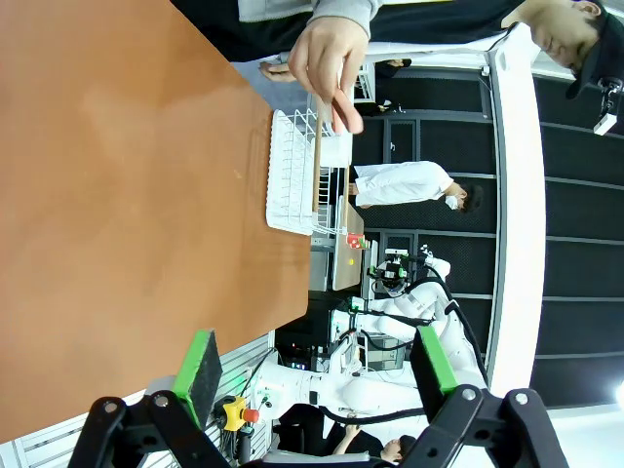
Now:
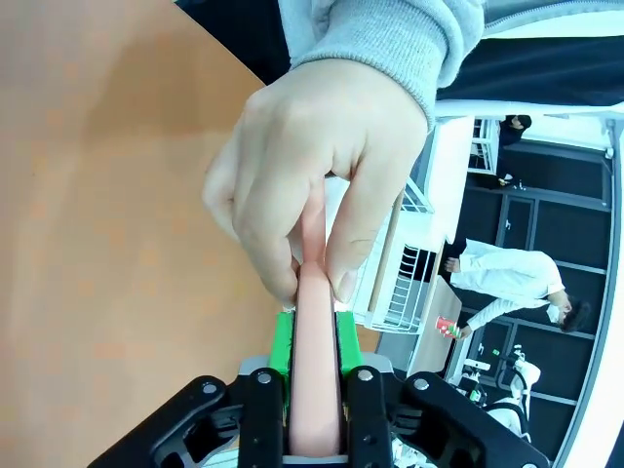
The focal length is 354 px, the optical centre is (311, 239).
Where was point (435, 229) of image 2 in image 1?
[342, 149]
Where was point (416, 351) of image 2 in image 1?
[337, 265]
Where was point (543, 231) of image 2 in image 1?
[427, 147]
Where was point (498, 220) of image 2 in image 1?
[382, 144]
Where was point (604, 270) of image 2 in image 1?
[494, 175]
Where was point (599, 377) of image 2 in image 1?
[507, 271]
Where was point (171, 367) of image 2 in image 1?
[192, 275]
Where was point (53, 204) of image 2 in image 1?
[110, 151]
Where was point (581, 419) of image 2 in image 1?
[500, 310]
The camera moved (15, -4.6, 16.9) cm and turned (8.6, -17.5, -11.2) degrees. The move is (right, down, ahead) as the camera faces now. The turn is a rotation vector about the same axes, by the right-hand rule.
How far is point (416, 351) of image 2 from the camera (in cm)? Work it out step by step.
Match in image 1: (337, 265)
Lens distortion: too large to triangulate
Estimated depth ≈ 174.6 cm
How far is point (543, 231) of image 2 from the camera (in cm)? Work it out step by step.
Match in image 1: (427, 147)
Lens distortion: too large to triangulate
Estimated depth ≈ 416.7 cm
